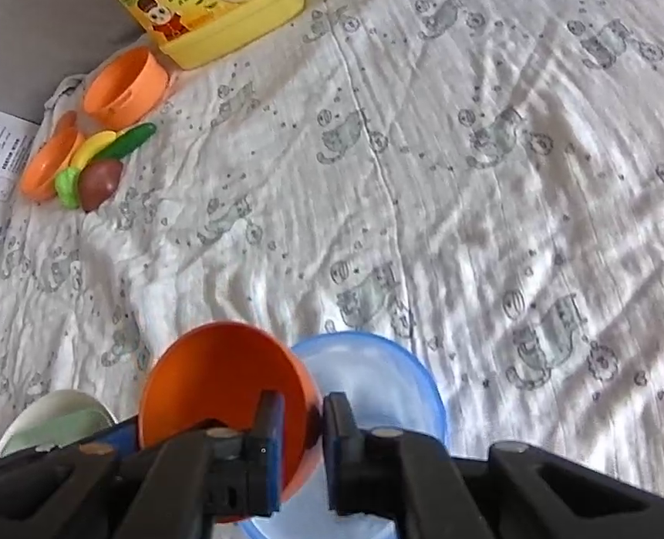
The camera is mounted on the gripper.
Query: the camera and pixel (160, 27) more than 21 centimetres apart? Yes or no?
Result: yes
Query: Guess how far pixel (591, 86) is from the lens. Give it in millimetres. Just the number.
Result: 306
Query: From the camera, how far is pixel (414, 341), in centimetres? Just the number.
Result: 28.5
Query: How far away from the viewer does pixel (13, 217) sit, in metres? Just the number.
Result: 0.579
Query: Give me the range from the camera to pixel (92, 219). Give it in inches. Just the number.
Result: 19.0
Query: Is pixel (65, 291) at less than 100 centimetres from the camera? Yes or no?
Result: yes
